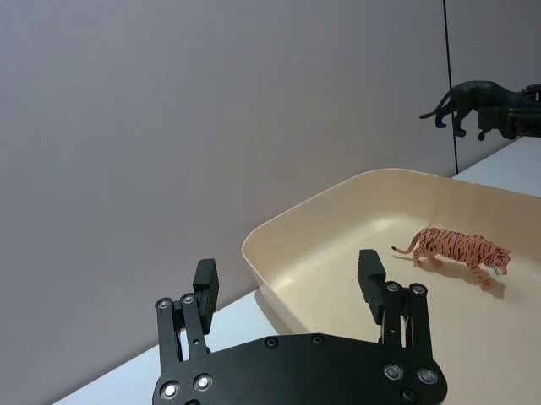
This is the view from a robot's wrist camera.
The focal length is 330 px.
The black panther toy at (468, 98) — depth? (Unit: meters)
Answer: 0.313
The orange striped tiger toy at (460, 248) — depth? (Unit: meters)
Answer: 0.340
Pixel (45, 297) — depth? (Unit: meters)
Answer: 0.310
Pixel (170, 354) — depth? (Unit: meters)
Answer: 0.133
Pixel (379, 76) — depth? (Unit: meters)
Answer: 0.431
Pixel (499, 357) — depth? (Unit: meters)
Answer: 0.267
